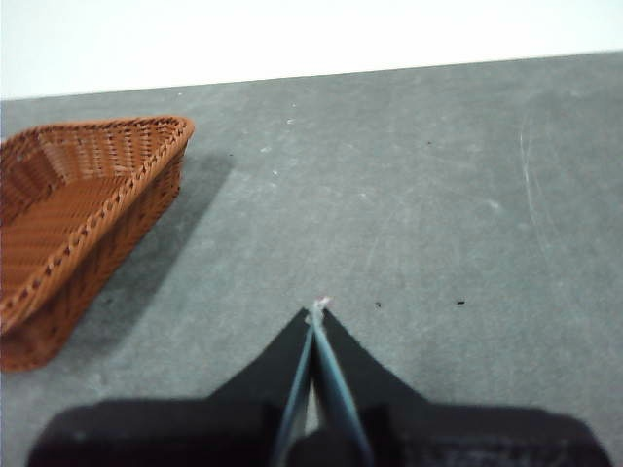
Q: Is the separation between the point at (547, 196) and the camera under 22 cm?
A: nope
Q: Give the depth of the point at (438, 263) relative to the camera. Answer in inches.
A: Depth: 12.6 in.
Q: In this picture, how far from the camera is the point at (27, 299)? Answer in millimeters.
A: The depth is 228 mm.
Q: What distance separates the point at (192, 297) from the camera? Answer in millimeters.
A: 318 mm, roughly.
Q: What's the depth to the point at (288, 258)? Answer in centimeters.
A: It's roughly 34.1 cm from the lens.
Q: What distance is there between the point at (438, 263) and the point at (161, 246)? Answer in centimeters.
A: About 22.6 cm, straight-line.
